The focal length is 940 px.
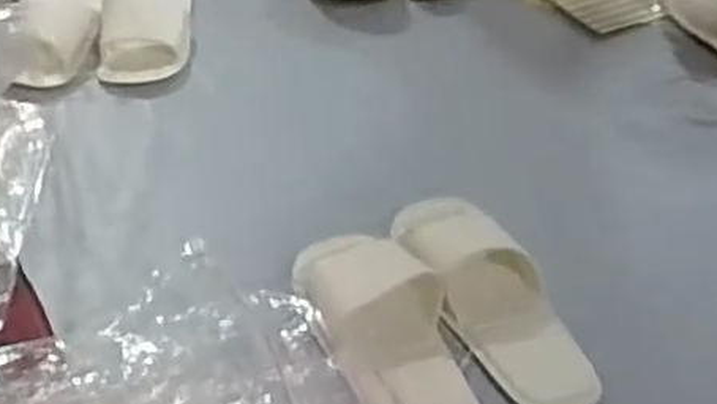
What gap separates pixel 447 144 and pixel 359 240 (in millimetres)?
301

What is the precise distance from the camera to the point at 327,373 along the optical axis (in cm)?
61.4

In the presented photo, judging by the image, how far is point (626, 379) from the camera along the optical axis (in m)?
0.84

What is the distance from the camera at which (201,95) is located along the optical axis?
0.95 m

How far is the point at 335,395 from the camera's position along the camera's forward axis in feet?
2.02

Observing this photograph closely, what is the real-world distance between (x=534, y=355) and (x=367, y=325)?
129mm

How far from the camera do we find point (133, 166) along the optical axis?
884 mm

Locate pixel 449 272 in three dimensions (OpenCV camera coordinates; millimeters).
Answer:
(72, 59, 784)

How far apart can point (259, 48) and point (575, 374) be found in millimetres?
480

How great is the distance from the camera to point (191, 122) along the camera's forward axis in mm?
938

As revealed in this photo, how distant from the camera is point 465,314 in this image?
2.501 feet

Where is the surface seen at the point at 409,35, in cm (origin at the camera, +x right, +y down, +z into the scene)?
(5.2, -18.1, 108.1)

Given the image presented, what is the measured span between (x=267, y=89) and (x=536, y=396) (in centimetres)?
42.3

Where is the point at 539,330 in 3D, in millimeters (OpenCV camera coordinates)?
(137, 100, 739)

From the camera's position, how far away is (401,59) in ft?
3.50

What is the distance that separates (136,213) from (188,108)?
0.16 m

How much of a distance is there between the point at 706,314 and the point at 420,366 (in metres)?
0.25

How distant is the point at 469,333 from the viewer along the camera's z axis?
29.60 inches
